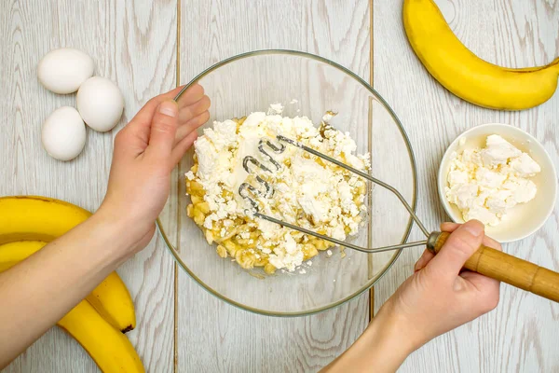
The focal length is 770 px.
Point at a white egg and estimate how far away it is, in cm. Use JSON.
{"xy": [64, 70], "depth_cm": 74.6}
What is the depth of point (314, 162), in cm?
68.9
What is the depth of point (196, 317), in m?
0.761
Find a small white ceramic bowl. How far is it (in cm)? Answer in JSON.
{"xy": [519, 213], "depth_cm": 74.8}
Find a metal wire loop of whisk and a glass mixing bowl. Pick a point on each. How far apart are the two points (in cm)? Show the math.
Metal wire loop of whisk: pixel (330, 159), depth ≈ 66.5 cm
Glass mixing bowl: pixel (308, 101), depth ≈ 72.5 cm
Difference across the image ≈ 6.0 cm
Depth difference = 72.5 - 66.5 = 6.0 cm
Distance = √(difference across the image² + depth difference²) = √(6.0² + 6.0²) = 8.5 cm
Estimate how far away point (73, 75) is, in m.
0.749
